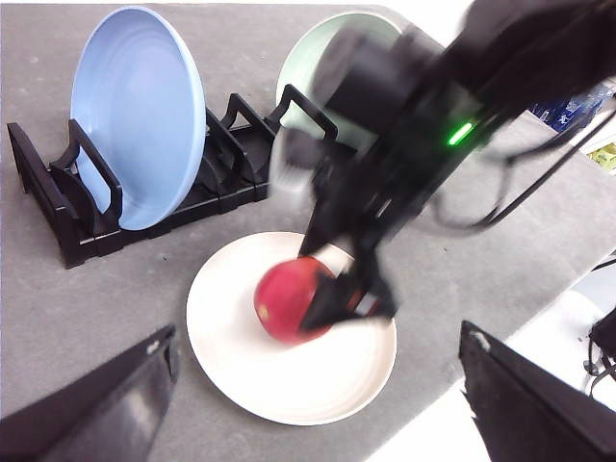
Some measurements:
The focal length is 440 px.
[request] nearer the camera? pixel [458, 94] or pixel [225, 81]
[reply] Pixel [458, 94]
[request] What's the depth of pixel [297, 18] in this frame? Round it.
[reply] ~37 in
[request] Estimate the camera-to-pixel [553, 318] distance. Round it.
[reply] ~22 in
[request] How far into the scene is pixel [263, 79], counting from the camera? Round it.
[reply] ~29 in
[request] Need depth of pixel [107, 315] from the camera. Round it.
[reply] ~15 in
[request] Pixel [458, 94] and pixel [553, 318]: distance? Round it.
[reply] ~16 in
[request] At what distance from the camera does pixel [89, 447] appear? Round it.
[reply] ~3 in
